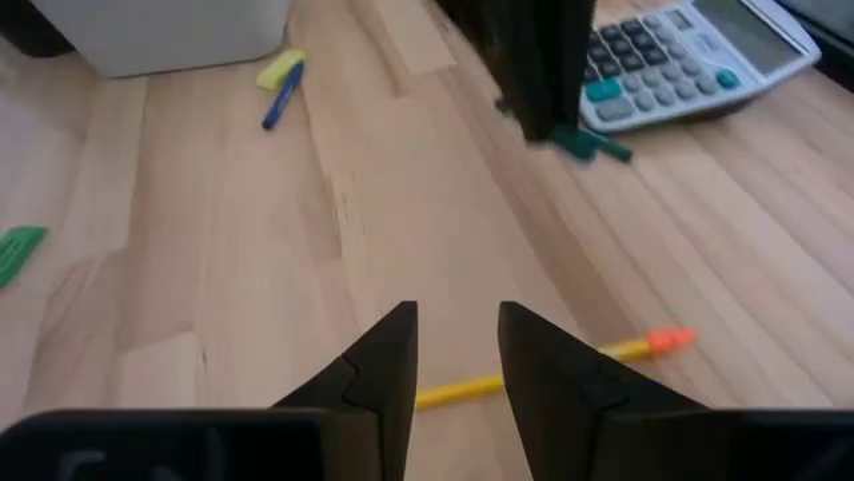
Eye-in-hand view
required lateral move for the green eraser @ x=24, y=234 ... Left.
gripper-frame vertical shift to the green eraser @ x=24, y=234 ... Down by 43 millimeters.
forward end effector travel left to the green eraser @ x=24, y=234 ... 187 millimeters.
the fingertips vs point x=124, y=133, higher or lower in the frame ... Lower.
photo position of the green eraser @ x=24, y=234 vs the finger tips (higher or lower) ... Higher.
